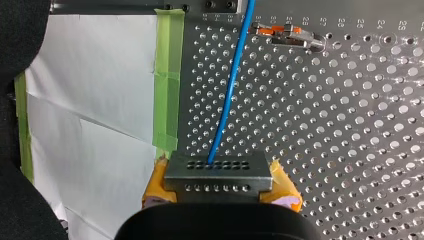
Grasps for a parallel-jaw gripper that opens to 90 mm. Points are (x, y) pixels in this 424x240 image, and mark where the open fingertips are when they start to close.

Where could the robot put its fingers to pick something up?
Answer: [[285, 52], [291, 13]]

